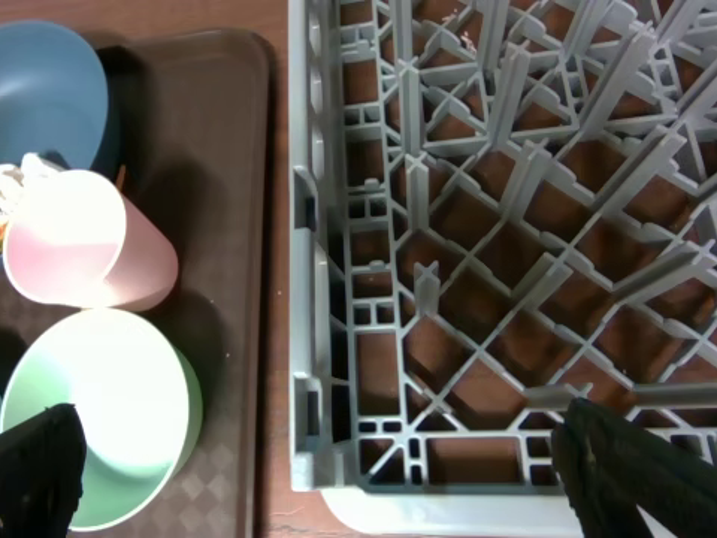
<question>State the distance between the gripper fingertips and the pink cup @ (88, 254). (in centimeters)</question>
<answer>Roughly 24.9 cm</answer>
<question>What lateral offset do the fingertips have to make up to be aligned with the grey rack @ (604, 263) (centimeters)?</question>
<answer>Right 16.7 cm</answer>
<question>Tool tip moves 8 cm along its heading. Still short of the grey rack @ (604, 263) afterwards? Write 1 for yes and 0 for no.</question>
<answer>1</answer>
